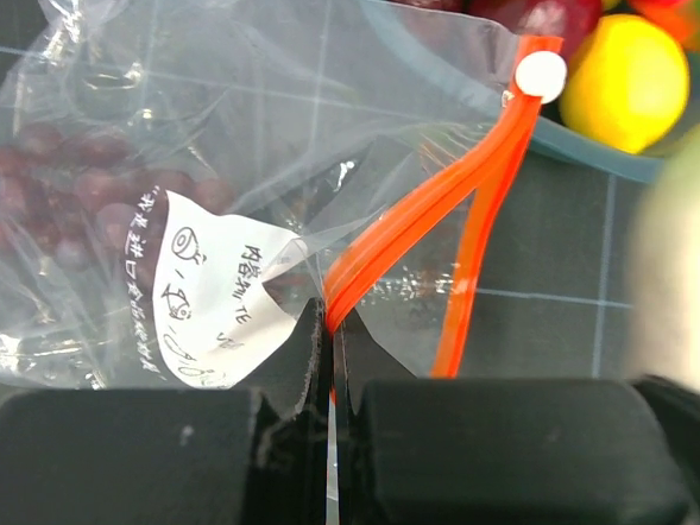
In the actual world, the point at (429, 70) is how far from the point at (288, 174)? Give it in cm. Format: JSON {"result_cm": 9.8}
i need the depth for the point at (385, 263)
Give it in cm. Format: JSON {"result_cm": 12.4}
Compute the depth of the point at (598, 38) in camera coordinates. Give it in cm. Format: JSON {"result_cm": 27.1}
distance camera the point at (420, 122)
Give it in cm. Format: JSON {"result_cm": 26.4}
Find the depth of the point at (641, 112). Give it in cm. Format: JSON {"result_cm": 26.6}
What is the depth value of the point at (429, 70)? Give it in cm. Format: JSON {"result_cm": 25.6}
